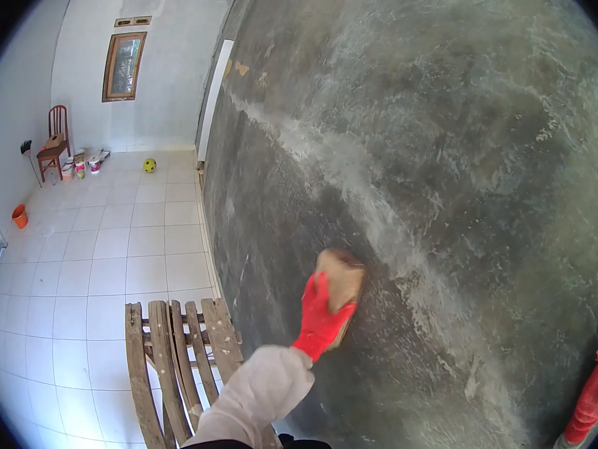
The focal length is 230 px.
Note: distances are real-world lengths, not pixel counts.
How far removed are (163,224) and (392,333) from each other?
7.916 feet

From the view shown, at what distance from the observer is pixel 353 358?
43.8 cm

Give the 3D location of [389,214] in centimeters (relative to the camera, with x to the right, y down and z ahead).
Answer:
(15.1, -1.8, 36.5)

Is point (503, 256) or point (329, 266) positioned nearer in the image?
point (503, 256)

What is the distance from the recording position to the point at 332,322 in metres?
0.41

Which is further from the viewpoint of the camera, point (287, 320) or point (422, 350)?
point (287, 320)

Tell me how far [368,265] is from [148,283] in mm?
1923

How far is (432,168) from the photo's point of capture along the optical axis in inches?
11.28

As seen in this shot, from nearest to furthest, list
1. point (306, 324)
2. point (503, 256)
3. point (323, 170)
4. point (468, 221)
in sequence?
point (503, 256) < point (468, 221) < point (306, 324) < point (323, 170)

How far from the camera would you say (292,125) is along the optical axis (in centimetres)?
62.5

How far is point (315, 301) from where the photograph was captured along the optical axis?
44.6 centimetres

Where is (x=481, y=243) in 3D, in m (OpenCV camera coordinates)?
(0.236, 0.022, 0.228)

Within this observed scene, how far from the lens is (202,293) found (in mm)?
1782

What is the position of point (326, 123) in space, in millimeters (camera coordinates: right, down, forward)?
(63, -234, 496)

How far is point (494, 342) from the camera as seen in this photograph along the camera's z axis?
0.629 ft

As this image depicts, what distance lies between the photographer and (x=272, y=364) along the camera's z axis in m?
0.35

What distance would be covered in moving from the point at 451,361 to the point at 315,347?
25.4 centimetres

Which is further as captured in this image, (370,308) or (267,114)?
(267,114)

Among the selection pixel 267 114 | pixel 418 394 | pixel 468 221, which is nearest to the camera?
pixel 468 221

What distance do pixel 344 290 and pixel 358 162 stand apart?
0.24 m

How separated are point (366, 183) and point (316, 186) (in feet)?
0.53

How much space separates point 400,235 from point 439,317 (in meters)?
0.15

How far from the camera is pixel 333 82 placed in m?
0.46
